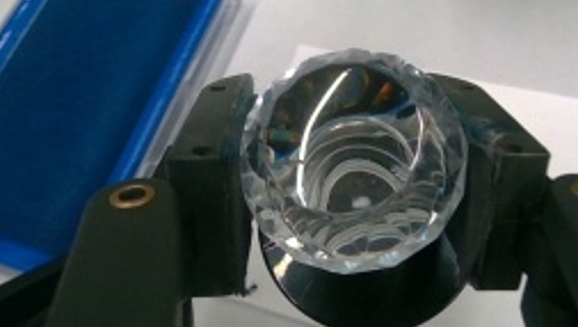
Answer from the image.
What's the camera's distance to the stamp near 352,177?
8.0 cm.

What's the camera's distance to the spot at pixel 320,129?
7.9 cm.

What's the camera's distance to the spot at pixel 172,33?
19.9 cm.

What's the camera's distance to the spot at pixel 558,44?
19.1 cm.

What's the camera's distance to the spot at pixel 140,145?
18.1 cm.

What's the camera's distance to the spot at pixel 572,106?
18.1 cm.

